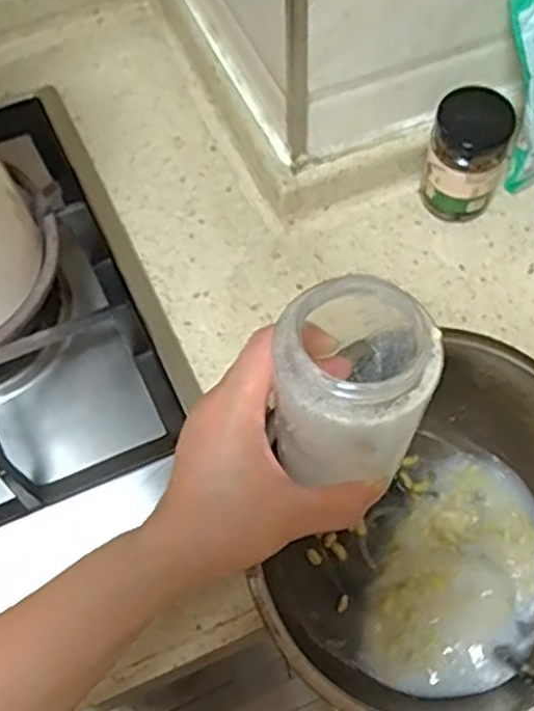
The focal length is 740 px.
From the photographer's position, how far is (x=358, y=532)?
19.26 inches

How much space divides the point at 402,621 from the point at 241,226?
36.0 centimetres

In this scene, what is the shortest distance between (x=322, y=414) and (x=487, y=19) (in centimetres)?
42.4

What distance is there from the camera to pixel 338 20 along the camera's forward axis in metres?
0.55

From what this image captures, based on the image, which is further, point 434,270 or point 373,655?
point 434,270

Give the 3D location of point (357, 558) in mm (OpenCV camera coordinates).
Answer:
(62, 138, 480)

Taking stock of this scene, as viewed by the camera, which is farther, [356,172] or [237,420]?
[356,172]

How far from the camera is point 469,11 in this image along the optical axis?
588mm

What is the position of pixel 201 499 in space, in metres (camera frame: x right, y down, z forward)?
(-0.029, 0.067, 0.333)

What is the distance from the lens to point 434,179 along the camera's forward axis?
24.40 inches

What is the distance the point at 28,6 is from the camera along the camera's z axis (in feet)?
2.50

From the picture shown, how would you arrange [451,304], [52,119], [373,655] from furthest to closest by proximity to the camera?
[52,119]
[451,304]
[373,655]

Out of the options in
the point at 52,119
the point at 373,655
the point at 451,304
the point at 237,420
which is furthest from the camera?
the point at 52,119

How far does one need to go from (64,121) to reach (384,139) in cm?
28.1

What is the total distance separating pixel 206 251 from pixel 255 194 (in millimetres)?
71

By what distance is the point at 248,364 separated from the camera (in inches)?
13.89

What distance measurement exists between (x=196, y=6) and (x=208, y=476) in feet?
1.71

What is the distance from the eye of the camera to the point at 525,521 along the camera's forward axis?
490 mm

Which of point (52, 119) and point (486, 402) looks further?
point (52, 119)

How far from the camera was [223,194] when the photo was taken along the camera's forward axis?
67.9cm

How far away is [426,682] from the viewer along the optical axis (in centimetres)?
43.5

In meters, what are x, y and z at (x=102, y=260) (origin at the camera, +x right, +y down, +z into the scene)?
(-0.127, -0.068, 0.618)

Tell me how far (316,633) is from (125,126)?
48.9cm
